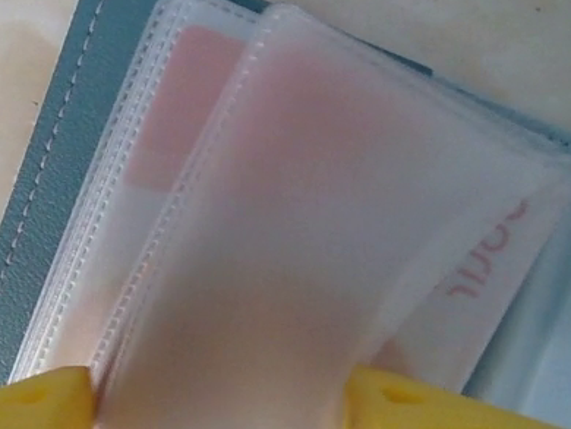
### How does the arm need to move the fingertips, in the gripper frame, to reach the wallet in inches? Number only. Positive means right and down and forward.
-0.2, -1.4, +0.8

